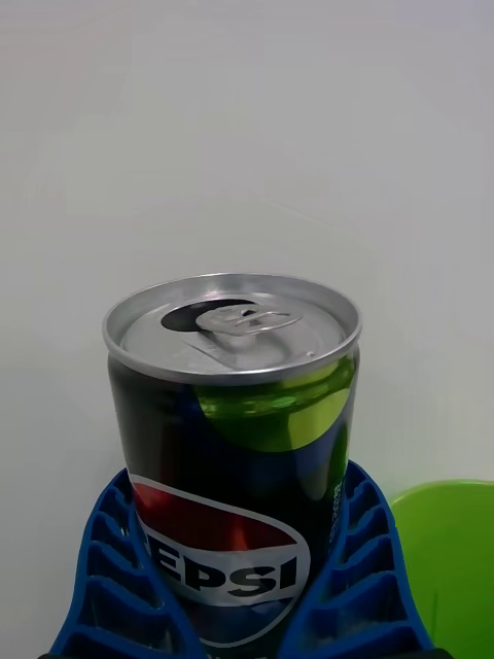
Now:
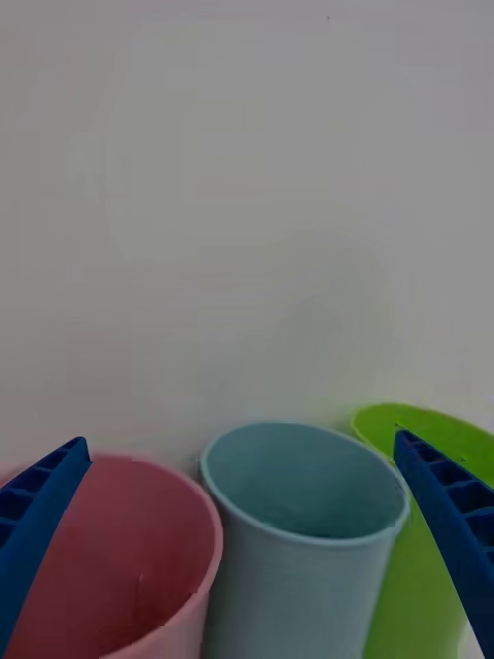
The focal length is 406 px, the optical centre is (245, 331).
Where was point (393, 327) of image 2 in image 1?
[412, 371]
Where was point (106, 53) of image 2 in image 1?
out of view
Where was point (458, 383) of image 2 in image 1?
out of view
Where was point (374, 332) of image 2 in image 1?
[380, 390]
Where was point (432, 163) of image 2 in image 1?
[434, 68]
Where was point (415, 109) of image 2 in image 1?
out of view
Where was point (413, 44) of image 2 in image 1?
out of view
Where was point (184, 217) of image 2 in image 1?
out of view
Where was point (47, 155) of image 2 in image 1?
out of view
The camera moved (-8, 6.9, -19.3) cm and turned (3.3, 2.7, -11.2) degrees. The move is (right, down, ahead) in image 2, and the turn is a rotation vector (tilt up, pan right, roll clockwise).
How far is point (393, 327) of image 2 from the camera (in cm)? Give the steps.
Same point in image 1: (412, 371)
Lens distortion: small
Without the rotation = (412, 371) rotated by (-3.3, -2.7, 11.2) degrees = (379, 423)
Disparity in y = 423 - 327 = 96 px
Pixels from centre = 423 - 331 = 92 px
Depth = (focal length · move down - pixels from centre · move ahead) / disparity = (406 · 6.9 - 92 · (-19.3)) / 96 = (2801.4 - (-1775.6)) / 96 = 4577 / 96 = 47.7 cm
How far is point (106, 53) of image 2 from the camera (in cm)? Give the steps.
Same point in image 1: out of view, so can't triangulate
Depth ≈ 26.8 cm
